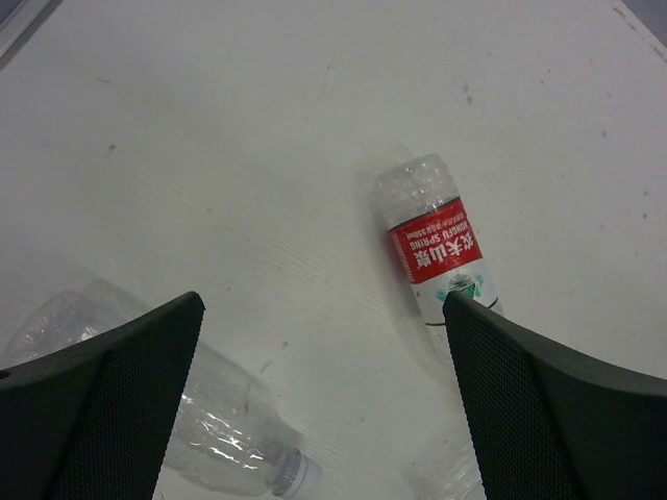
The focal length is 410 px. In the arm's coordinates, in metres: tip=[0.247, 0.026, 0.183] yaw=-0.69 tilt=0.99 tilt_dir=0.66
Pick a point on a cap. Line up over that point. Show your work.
Cap: pixel (304, 474)
Where the gripper would land: (253, 309)
Error right in the image ≈ 0.033 m
Error up in the image ≈ -0.112 m
Image right, in the arm's axes = (cos(yaw), sin(yaw)) = (cos(-0.69), sin(-0.69)) = (0.771, -0.637)
Image up, in the arm's axes = (-sin(yaw), cos(yaw)) = (0.637, 0.771)
Move = error right × image right + error up × image up = 0.033 × (0.771, -0.637) + (-0.112) × (0.637, 0.771) = (-0.046, -0.107) m
New position = tip + move = (0.247, 0.026) + (-0.046, -0.107) = (0.201, -0.081) m
Length of the move = √((-0.046)² + (-0.107)²) = 0.116 m
Lined up to begin with (within 0.02 m)? 0.116 ≥ 0.02, so no
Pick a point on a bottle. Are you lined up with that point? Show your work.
Bottle: pixel (418, 197)
Where the gripper would land: (253, 309)
Error right in the image ≈ 0.111 m
Error up in the image ≈ 0.085 m
Image right, in the arm's axes = (cos(yaw), sin(yaw)) = (cos(-0.69), sin(-0.69)) = (0.771, -0.637)
Image up, in the arm's axes = (-sin(yaw), cos(yaw)) = (0.637, 0.771)
Move = error right × image right + error up × image up = 0.111 × (0.771, -0.637) + 0.085 × (0.637, 0.771) = (0.140, -0.005) m
New position = tip + move = (0.247, 0.026) + (0.140, -0.005) = (0.387, 0.021) m
Length of the move = √(0.140² + (-0.005)²) = 0.140 m
Lined up (within 0.02 m)? 0.140 ≥ 0.02, so no
